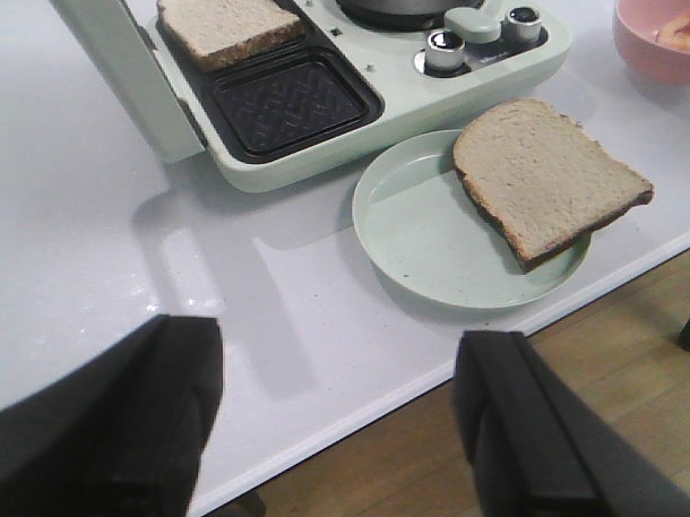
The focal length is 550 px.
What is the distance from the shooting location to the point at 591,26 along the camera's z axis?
611 millimetres

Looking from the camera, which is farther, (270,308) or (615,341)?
(615,341)

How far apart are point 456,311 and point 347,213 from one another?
0.411ft

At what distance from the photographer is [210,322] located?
4.42 inches

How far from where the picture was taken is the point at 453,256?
1.423 feet

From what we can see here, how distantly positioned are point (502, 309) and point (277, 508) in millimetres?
839

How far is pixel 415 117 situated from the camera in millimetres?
465

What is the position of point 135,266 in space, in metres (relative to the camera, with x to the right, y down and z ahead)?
(-0.168, 0.006, 0.447)

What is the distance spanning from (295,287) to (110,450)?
34.9cm

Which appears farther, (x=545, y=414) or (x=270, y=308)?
(x=270, y=308)

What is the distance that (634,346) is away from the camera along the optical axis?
4.017ft

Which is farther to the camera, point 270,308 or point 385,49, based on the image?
point 385,49

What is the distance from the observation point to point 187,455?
0.091 metres

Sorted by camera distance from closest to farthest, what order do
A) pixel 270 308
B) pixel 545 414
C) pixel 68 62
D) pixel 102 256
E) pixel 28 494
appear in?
1. pixel 28 494
2. pixel 545 414
3. pixel 270 308
4. pixel 102 256
5. pixel 68 62

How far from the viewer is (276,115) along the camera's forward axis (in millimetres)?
462

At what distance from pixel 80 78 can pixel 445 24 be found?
390 mm

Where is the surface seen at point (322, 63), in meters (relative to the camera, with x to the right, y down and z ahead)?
(-0.020, -0.179, 0.503)

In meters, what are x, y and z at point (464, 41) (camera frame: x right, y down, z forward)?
(0.102, -0.186, 0.470)

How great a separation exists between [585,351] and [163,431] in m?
1.278

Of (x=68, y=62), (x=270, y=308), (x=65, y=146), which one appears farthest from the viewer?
(x=68, y=62)

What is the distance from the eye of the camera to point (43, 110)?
56.8 centimetres

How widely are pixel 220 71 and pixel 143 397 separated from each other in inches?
17.91

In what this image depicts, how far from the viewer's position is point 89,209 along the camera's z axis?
1.589 feet
